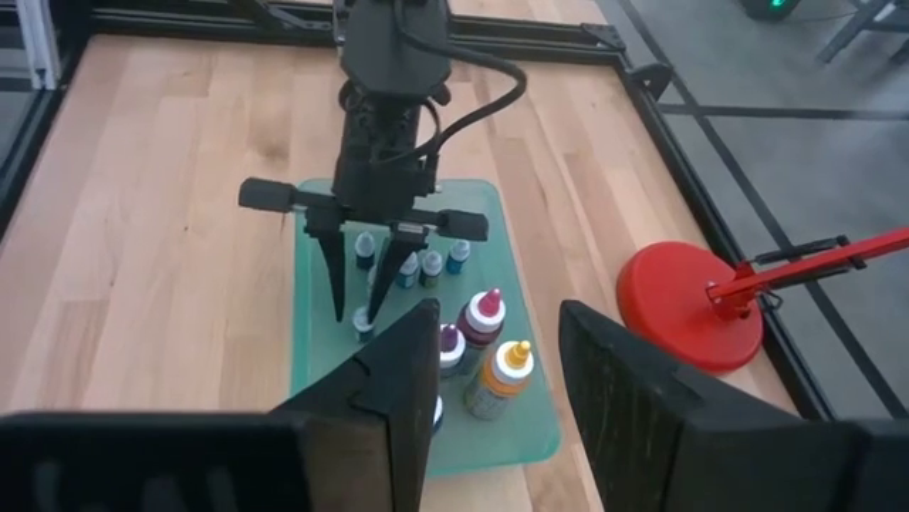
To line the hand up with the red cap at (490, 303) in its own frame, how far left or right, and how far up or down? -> Right: 16 mm and down: 93 mm.
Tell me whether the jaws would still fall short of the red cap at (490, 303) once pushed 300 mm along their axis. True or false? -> False.
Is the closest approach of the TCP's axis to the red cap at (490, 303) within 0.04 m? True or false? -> False.
